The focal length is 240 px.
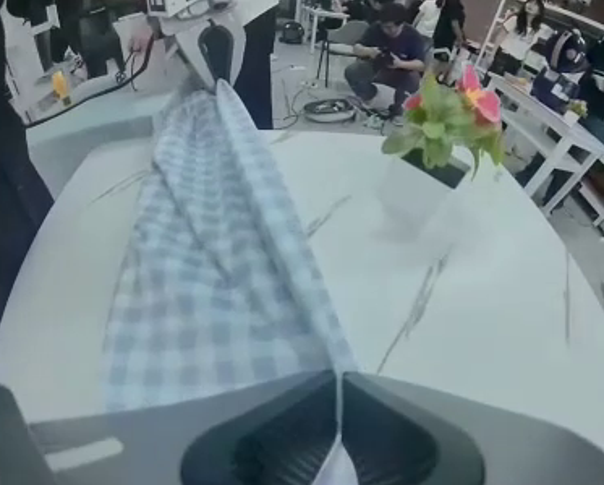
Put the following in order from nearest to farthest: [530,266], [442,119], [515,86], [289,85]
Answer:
[442,119]
[530,266]
[515,86]
[289,85]

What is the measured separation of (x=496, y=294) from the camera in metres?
0.197

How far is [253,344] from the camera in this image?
0.515 feet

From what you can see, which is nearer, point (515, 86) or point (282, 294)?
point (282, 294)

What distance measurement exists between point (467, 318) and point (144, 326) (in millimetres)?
264

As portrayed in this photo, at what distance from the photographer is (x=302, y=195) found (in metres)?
0.266

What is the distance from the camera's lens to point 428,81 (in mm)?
166

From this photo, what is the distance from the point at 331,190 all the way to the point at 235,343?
0.191 metres

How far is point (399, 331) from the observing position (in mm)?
178

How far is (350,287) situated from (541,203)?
244.2cm

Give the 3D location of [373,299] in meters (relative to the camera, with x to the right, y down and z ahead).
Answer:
(0.059, 0.048, 0.196)

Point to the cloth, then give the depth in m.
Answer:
(208, 236), 0.213 m

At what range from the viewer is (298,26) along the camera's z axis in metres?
3.927

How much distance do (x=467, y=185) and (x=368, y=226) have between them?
19.7 centimetres

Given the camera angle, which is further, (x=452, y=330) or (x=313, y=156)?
(x=313, y=156)

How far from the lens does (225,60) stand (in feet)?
1.032

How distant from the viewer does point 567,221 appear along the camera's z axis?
1466mm

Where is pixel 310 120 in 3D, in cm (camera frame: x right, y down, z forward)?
(4.7, -105.5, 201.0)
